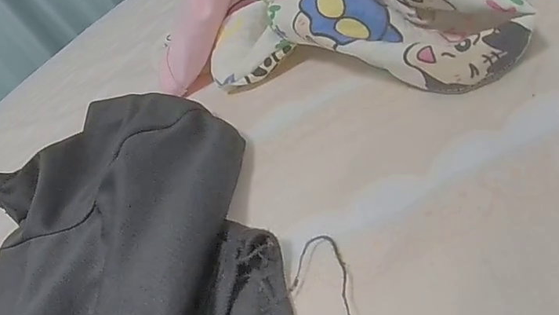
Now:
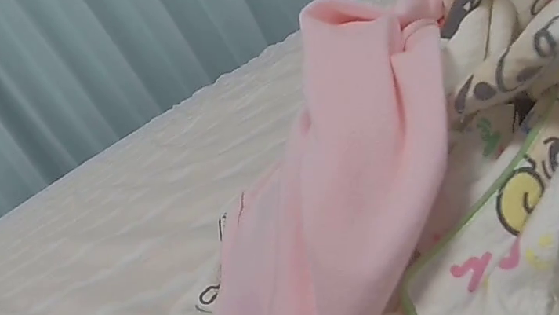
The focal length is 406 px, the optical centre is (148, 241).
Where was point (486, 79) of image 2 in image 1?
out of view
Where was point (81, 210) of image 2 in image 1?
[87, 53]
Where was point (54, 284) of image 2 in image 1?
[71, 94]
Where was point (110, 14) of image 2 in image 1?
out of view
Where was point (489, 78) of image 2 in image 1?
out of view
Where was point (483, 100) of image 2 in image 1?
out of view
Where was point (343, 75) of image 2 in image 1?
out of view
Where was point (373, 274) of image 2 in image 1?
out of view
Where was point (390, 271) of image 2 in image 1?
out of view
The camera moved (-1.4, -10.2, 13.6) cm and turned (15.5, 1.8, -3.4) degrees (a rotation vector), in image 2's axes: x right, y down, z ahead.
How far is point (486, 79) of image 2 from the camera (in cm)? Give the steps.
In image 1: out of view, so can't triangulate
Depth ≈ 7.8 cm
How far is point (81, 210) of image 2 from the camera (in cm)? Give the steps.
In image 1: (87, 53)
Lens distortion: too large to triangulate
Depth ≈ 63.2 cm
